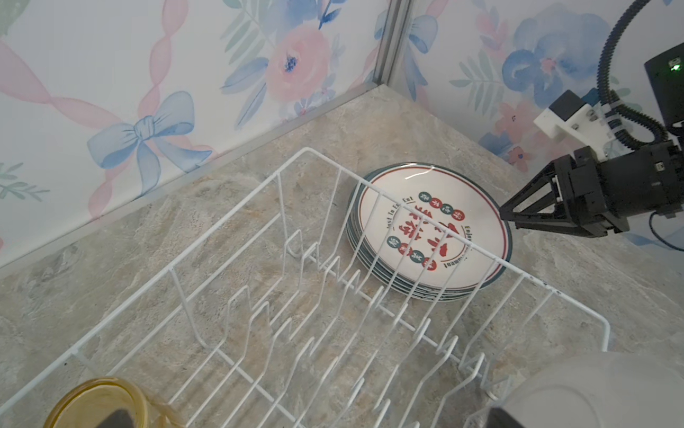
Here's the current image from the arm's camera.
**Can you tell how far the spot at pixel x=312, y=208 is from the camera in centimeters?**
About 50.5 cm

**Ranking the spot at pixel x=134, y=360 and the spot at pixel x=332, y=260 by distance from the camera, which comes out farther?**
The spot at pixel x=332, y=260

**whats closer to the camera the spot at pixel x=320, y=382 or the spot at pixel x=278, y=273**
The spot at pixel x=320, y=382

**Let me know the depth of the spot at pixel x=107, y=10. [centimeters]**
About 34.4 cm

**So how far away from us is the spot at pixel x=21, y=89 in this picture in centimeters?**
About 32.0 cm

